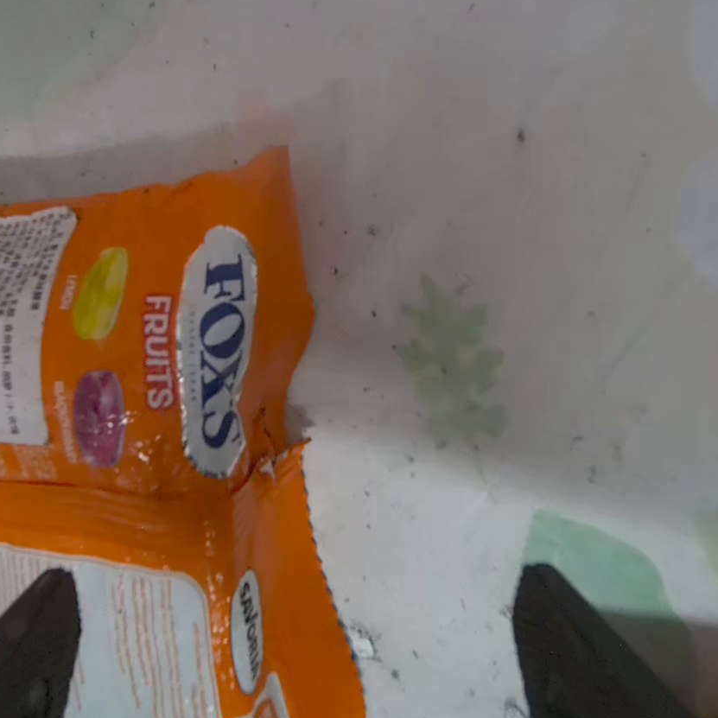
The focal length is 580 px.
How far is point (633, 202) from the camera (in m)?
0.11
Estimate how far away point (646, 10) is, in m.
0.11
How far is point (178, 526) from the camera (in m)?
0.11
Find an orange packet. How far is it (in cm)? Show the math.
Pixel: (71, 340)
Edges: (20, 205), (68, 483)
Apparent size = √((68 − 20)² + (483 − 205)²) = 282 px
Physical size ≈ 5.9 cm
Depth = focal length × physical size ÷ apparent size = 580 × 5.9 ÷ 282 = 12.1 cm
